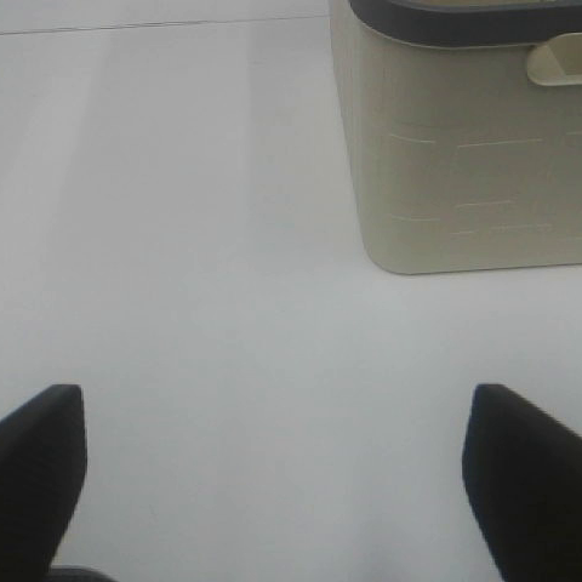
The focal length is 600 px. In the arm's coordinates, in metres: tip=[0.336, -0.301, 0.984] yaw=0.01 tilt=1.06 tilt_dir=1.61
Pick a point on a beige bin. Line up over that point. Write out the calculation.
Beige bin: pixel (500, 146)
Spot straight below the gripper: below the image
Offset right in the image ≈ 0.119 m
Offset up in the image ≈ 0.208 m
Image right, in the arm's axes = (cos(yaw), sin(yaw)) = (cos(0.01), sin(0.01)) = (1.000, 0.010)
Image up, in the arm's axes = (-sin(yaw), cos(yaw)) = (-0.010, 1.000)
Move = offset right × image right + offset up × image up = 0.119 × (1.000, 0.010) + 0.208 × (-0.010, 1.000) = (0.117, 0.209) m
Goal = tip + move = (0.336, -0.301) + (0.117, 0.209) = (0.453, -0.092) m
Distance to move = √(0.117² + 0.209²) = 0.240 m
Lined up before the move (within 0.02 m)? 0.240 ≥ 0.02, so no
